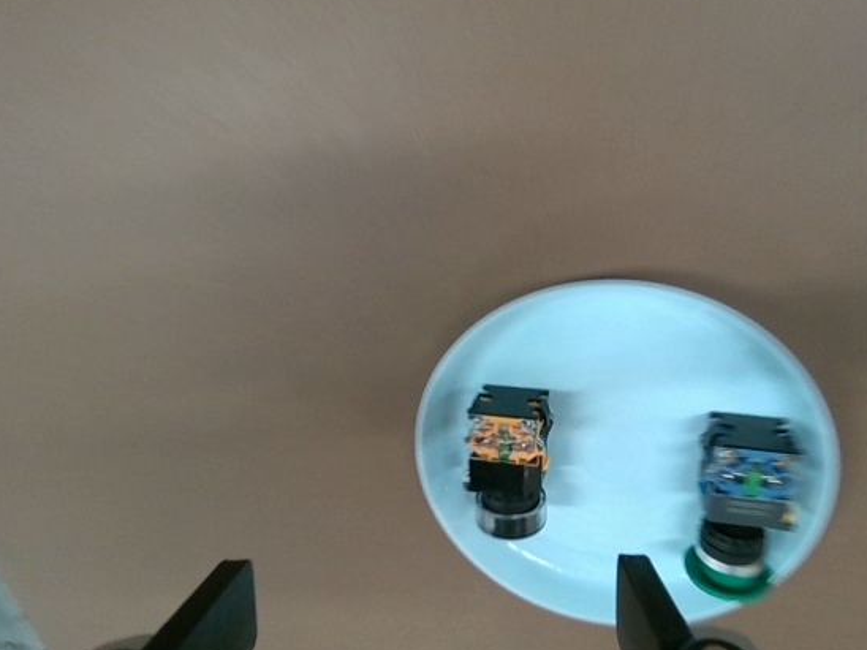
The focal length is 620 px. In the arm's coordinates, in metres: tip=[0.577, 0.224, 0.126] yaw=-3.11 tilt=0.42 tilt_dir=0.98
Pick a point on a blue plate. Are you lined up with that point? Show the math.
Blue plate: pixel (636, 358)
Where the gripper would land: (526, 357)
Error right in the picture ≈ 0.049 m
Error up in the picture ≈ 0.003 m
Picture right, in the arm's axes = (cos(yaw), sin(yaw)) = (cos(-3.11), sin(-3.11)) = (-1.000, -0.032)
Picture up, in the arm's axes = (-sin(yaw), cos(yaw)) = (0.032, -1.000)
Move = error right · picture right + error up · picture up = 0.049 · (-1.000, -0.032) + 0.003 · (0.032, -1.000) = (-0.049, -0.005) m
Target = tip + move = (0.577, 0.224) + (-0.049, -0.005) = (0.528, 0.219) m
Length of the move = √((-0.049)² + (-0.005)²) = 0.049 m
Lined up (within 0.02 m)? 0.049 ≥ 0.02, so no
